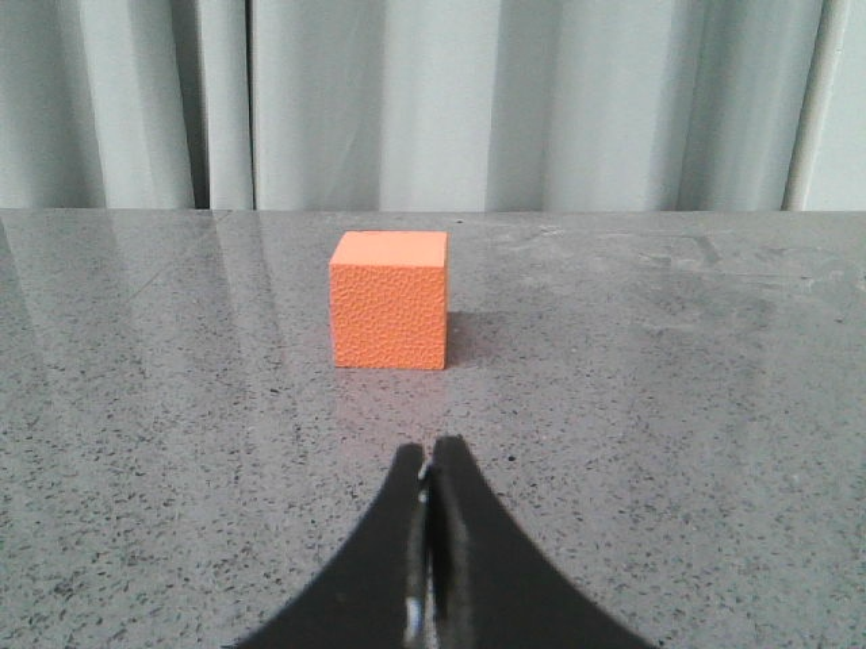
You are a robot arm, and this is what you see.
A gripper closing on the orange cube needs an opening of about 59mm.
The depth of the orange cube is 336mm.
